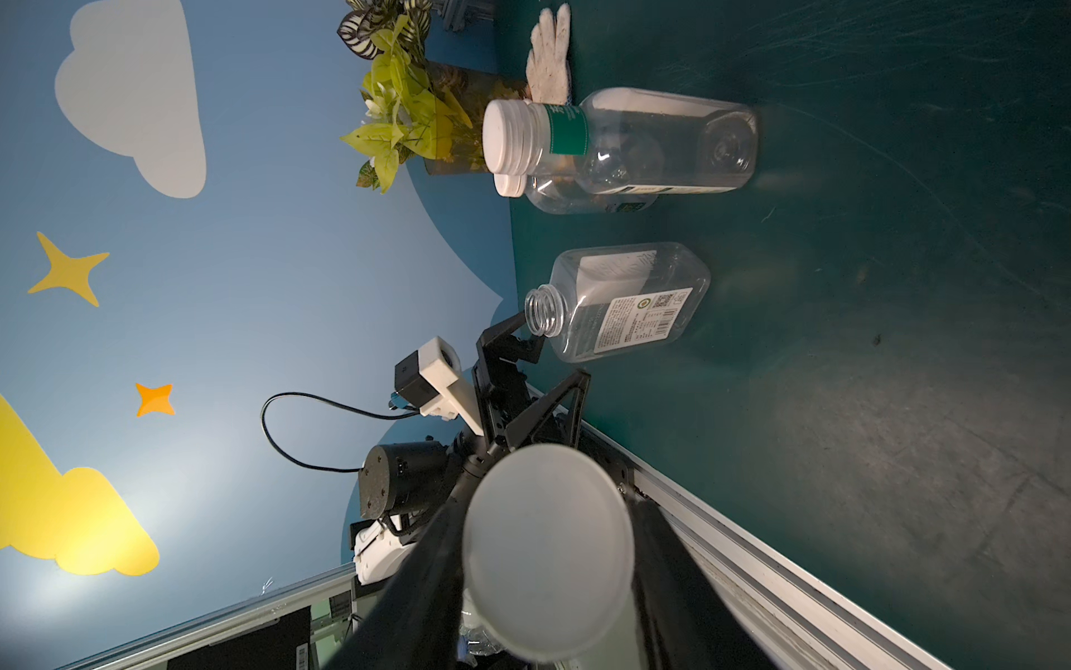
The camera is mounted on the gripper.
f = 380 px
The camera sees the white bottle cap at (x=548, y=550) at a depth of 8.4 cm.
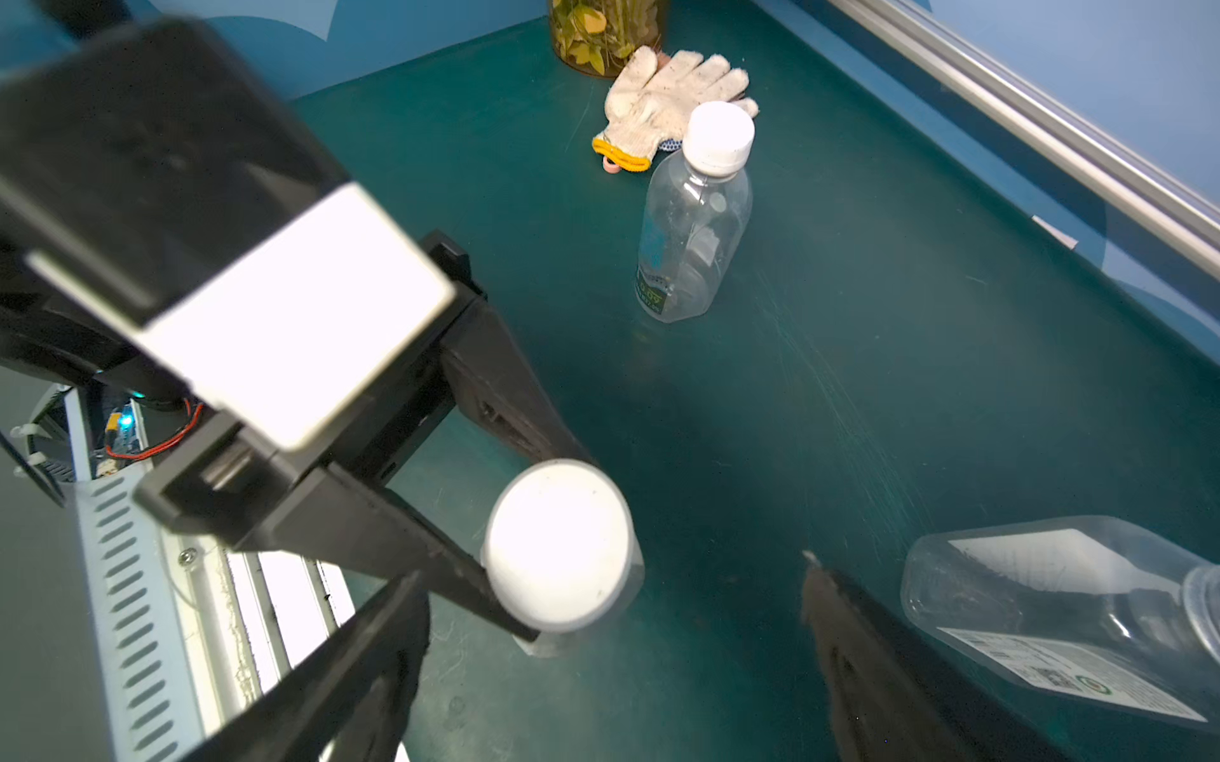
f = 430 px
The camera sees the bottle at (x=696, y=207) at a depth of 27.2 cm.
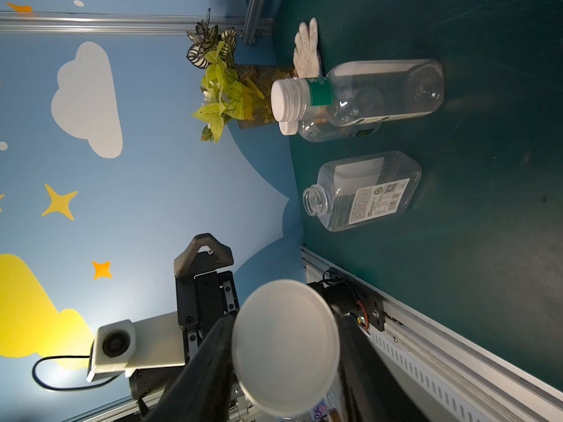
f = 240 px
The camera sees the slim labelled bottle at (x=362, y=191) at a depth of 31.5 cm.
